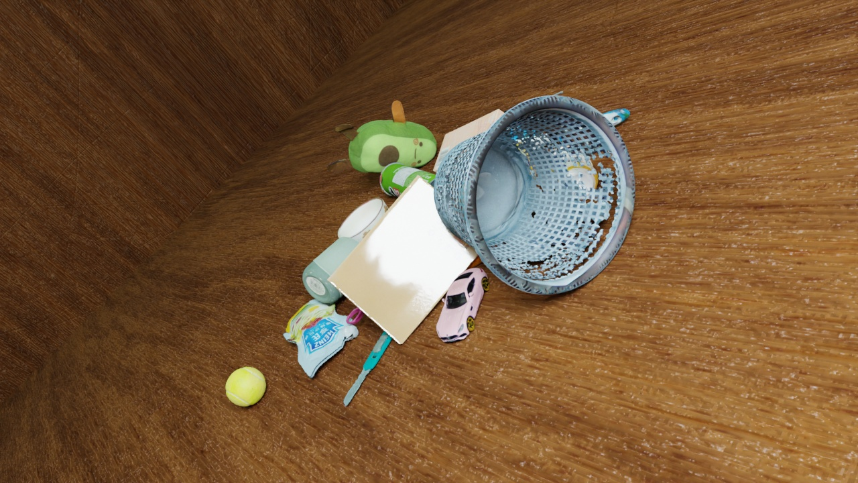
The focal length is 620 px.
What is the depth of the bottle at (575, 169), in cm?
89.0
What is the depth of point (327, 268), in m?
1.056
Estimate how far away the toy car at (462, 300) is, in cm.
84.5
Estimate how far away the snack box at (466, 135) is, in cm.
109.5
